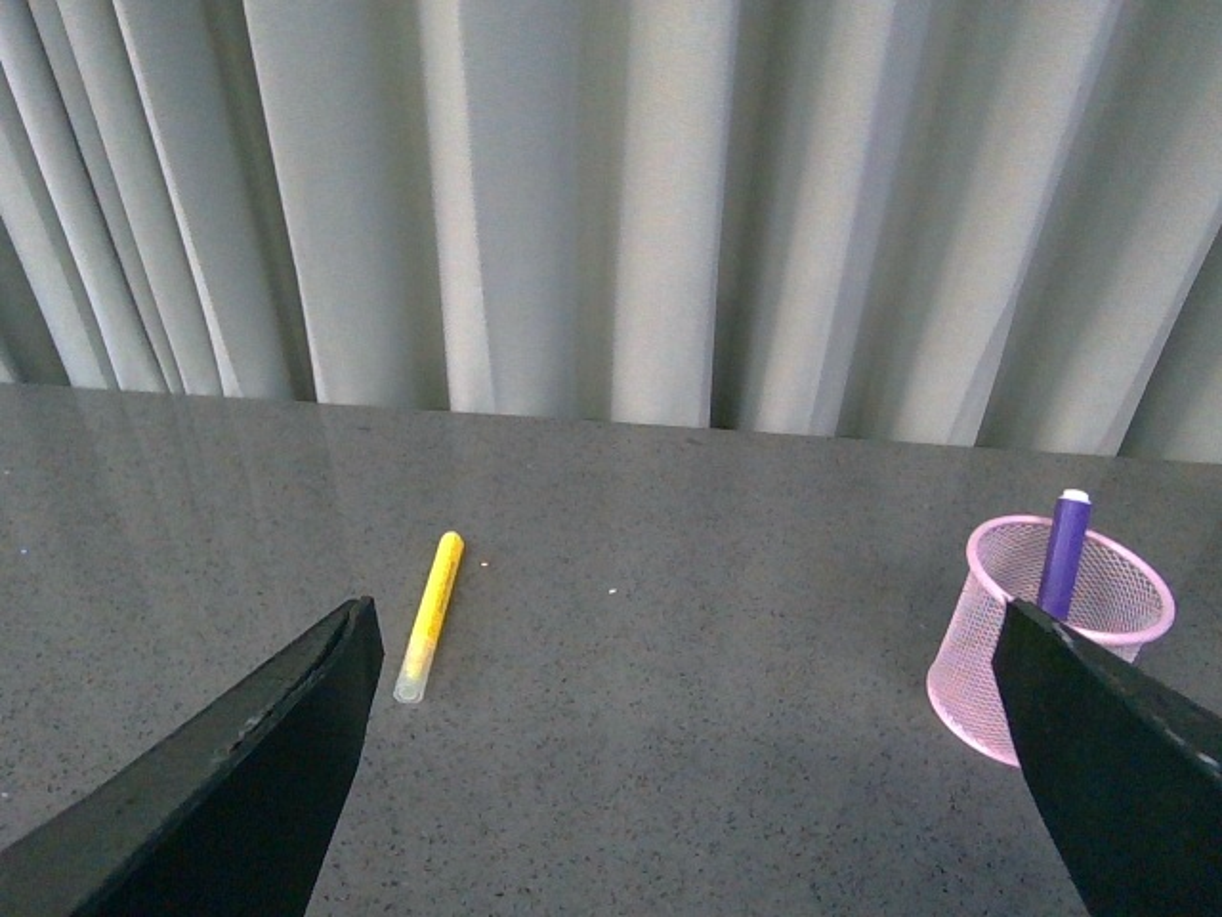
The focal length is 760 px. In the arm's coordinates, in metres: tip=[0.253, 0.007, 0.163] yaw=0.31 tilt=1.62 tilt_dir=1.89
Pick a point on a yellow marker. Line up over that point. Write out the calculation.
Yellow marker: pixel (413, 677)
Spot straight below the gripper: below the image
Error right in the image ≈ -0.109 m
Error up in the image ≈ 0.231 m
Image right, in the arm's axes = (cos(yaw), sin(yaw)) = (cos(0.31), sin(0.31)) = (0.952, 0.305)
Image up, in the arm's axes = (-sin(yaw), cos(yaw)) = (-0.305, 0.952)
Move = error right × image right + error up × image up = -0.109 × (0.952, 0.305) + 0.231 × (-0.305, 0.952) = (-0.174, 0.187) m
Goal = tip + move = (0.253, 0.007) + (-0.174, 0.187) = (0.079, 0.194) m
Length of the move = √((-0.174)² + 0.187²) = 0.255 m
Lined up before moving (within 0.02 m)? 0.255 ≥ 0.02, so no
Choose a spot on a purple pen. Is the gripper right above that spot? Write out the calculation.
Purple pen: pixel (1072, 516)
Spot straight below the gripper: below the image
Error right in the image ≈ 0.223 m
Error up in the image ≈ 0.241 m
Image right, in the arm's axes = (cos(yaw), sin(yaw)) = (cos(0.31), sin(0.31)) = (0.952, 0.305)
Image up, in the arm's axes = (-sin(yaw), cos(yaw)) = (-0.305, 0.952)
Move = error right × image right + error up × image up = 0.223 × (0.952, 0.305) + 0.241 × (-0.305, 0.952) = (0.139, 0.297) m
Goal = tip + move = (0.253, 0.007) + (0.139, 0.297) = (0.392, 0.304) m
Length of the move = √(0.139² + 0.297²) = 0.328 m
Lined up (within 0.02 m)? 0.328 ≥ 0.02, so no
